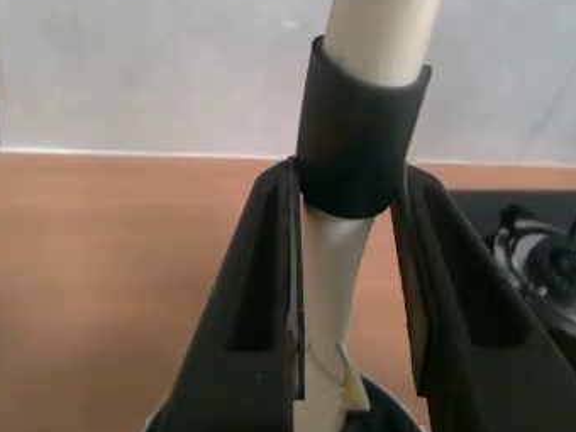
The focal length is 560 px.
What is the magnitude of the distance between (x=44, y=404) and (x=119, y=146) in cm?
35.4

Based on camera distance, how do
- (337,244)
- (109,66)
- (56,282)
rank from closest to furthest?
(337,244)
(56,282)
(109,66)

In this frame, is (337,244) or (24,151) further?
(24,151)

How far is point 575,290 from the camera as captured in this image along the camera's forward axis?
588 mm

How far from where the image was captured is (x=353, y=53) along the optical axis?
10.4 centimetres

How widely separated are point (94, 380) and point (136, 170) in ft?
0.940

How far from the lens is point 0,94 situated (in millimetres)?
617

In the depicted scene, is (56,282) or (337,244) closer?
(337,244)

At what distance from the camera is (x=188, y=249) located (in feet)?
1.972

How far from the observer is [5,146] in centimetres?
65.1

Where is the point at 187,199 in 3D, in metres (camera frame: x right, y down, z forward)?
(-0.118, -0.021, 0.662)

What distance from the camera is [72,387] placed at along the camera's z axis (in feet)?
1.480

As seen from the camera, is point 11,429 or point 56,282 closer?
point 11,429

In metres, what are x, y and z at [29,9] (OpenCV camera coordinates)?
(-0.260, -0.209, 0.564)

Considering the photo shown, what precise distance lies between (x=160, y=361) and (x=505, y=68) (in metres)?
0.568

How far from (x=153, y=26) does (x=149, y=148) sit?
16.5 centimetres

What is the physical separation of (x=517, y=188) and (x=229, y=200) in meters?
0.406

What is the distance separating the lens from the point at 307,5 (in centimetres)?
64.7

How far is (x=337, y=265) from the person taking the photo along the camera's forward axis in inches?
5.24

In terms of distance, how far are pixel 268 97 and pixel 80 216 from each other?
0.281 meters

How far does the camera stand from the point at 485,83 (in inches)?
29.37

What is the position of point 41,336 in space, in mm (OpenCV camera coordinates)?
(-207, 101, 477)

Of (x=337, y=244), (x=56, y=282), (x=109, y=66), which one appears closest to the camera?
(x=337, y=244)
